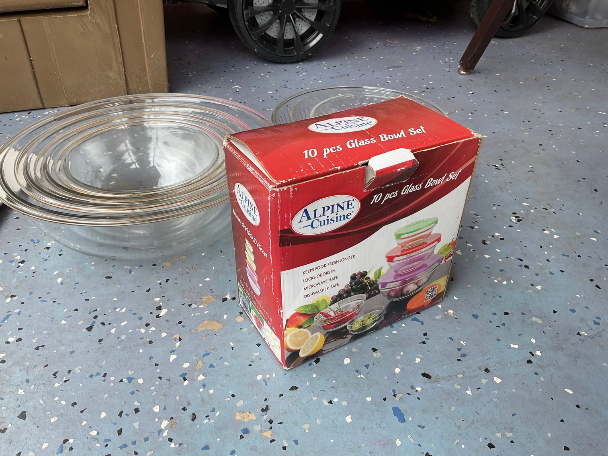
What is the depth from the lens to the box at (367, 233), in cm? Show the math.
Edge pixels: (345, 110), (345, 344)
Physical size parallel to the image plane: about 21.0 cm
Size in pixels = 344 - 110 = 234 px
Focal length: about 510 px
Distance = focal length * physical size / size in pixels = 510 * 21.0 / 234 = 45.8 cm
